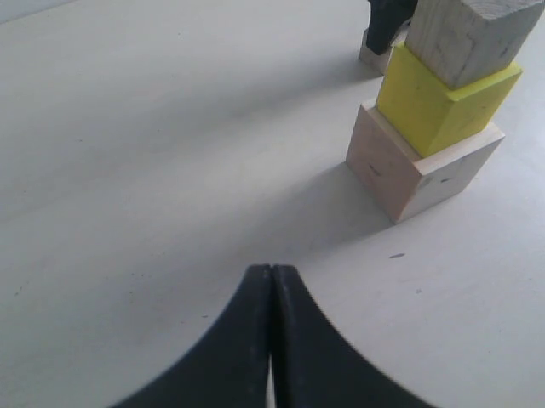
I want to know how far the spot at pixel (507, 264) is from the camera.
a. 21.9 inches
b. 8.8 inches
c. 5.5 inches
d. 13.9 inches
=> d
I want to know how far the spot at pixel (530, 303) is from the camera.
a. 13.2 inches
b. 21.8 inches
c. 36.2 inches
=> a
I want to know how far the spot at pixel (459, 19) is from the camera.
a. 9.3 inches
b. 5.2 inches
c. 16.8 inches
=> a
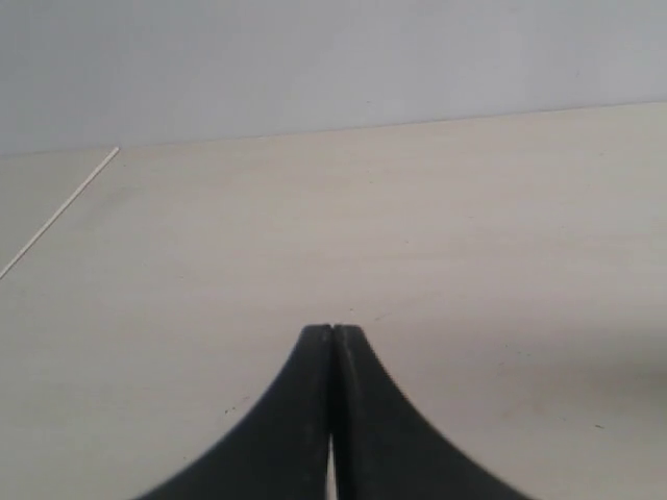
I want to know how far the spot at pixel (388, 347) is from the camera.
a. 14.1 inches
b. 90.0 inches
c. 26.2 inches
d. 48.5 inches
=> a
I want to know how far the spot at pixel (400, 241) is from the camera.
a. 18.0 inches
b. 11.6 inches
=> a
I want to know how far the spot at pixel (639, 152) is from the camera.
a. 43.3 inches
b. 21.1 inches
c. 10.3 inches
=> b
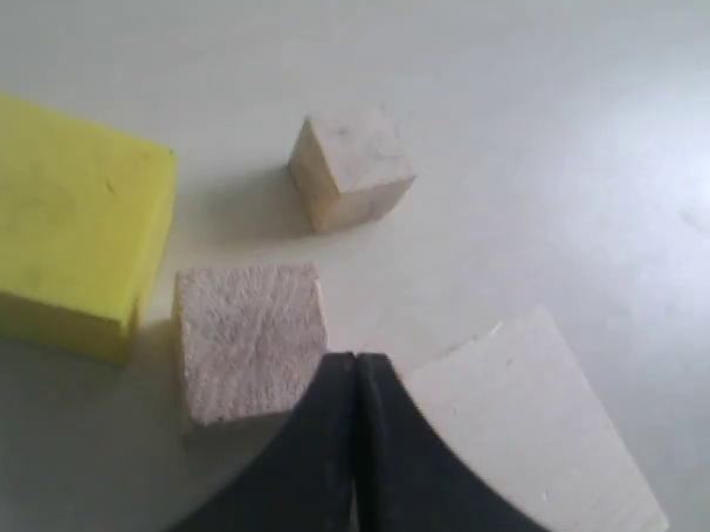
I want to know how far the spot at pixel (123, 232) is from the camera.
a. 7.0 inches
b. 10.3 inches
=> a
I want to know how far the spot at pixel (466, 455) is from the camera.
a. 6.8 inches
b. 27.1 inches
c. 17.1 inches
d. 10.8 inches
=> a
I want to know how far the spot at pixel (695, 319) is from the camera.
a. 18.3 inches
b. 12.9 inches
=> b
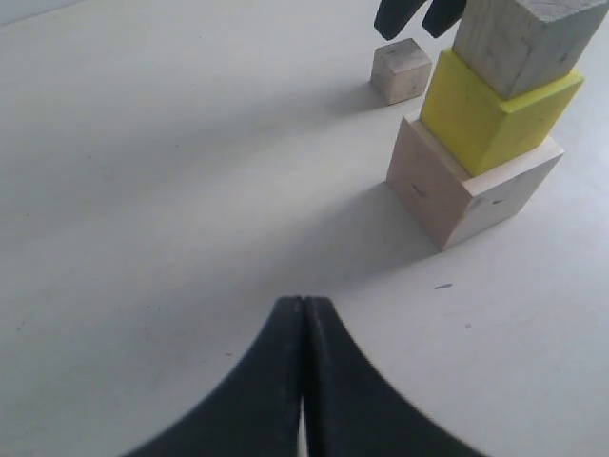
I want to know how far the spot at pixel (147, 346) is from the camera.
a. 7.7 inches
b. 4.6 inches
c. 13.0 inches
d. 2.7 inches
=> c
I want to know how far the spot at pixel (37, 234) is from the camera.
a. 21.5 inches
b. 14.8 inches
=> b
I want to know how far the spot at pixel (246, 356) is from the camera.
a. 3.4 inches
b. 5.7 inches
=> a
